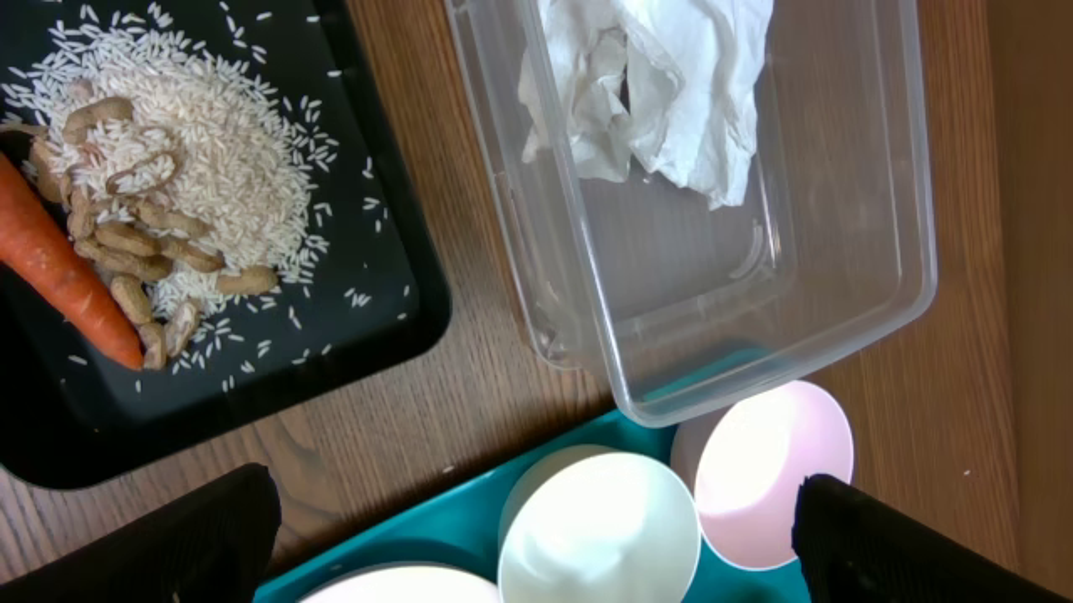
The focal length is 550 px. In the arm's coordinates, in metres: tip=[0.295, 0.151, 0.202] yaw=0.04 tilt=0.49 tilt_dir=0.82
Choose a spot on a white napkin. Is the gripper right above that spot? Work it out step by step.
White napkin: pixel (691, 57)
Spot straight below the gripper: (398, 321)
Error right in the picture ~ 0.125 m
Error up in the picture ~ 0.128 m
Picture right, in the arm's axes = (cos(yaw), sin(yaw)) = (cos(0.04), sin(0.04)) = (0.999, 0.040)
Picture up, in the arm's axes = (-sin(yaw), cos(yaw)) = (-0.040, 0.999)
Move = error right * picture right + error up * picture up = 0.125 * (0.999, 0.040) + 0.128 * (-0.040, 0.999) = (0.120, 0.133) m
Goal = tip + move = (0.295, 0.151) + (0.120, 0.133) = (0.415, 0.284) m
Length of the move = sqrt(0.120**2 + 0.133**2) = 0.179 m
Lined up (within 0.02 m)? 0.179 >= 0.02, so no
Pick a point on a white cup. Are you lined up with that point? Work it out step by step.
White cup: pixel (597, 528)
Spot straight below the gripper: (398, 321)
Error right in the picture ~ 0.118 m
Error up in the picture ~ -0.136 m
Picture right, in the arm's axes = (cos(yaw), sin(yaw)) = (cos(0.04), sin(0.04)) = (0.999, 0.040)
Picture up, in the arm's axes = (-sin(yaw), cos(yaw)) = (-0.040, 0.999)
Move = error right * picture right + error up * picture up = 0.118 * (0.999, 0.040) + (-0.136) * (-0.040, 0.999) = (0.123, -0.131) m
Goal = tip + move = (0.295, 0.151) + (0.123, -0.131) = (0.418, 0.020) m
Length of the move = sqrt(0.123**2 + (-0.131)**2) = 0.180 m
Lined up (within 0.02 m)? 0.180 >= 0.02, so no
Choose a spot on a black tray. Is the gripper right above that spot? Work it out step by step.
Black tray: pixel (88, 427)
Spot straight below the gripper: (398, 321)
Error right in the picture ~ -0.141 m
Error up in the picture ~ -0.044 m
Picture right, in the arm's axes = (cos(yaw), sin(yaw)) = (cos(0.04), sin(0.04)) = (0.999, 0.040)
Picture up, in the arm's axes = (-sin(yaw), cos(yaw)) = (-0.040, 0.999)
Move = error right * picture right + error up * picture up = -0.141 * (0.999, 0.040) + (-0.044) * (-0.040, 0.999) = (-0.139, -0.050) m
Goal = tip + move = (0.295, 0.151) + (-0.139, -0.050) = (0.156, 0.101) m
Length of the move = sqrt((-0.139)**2 + (-0.050)**2) = 0.148 m
Lined up (within 0.02 m)? 0.148 >= 0.02, so no
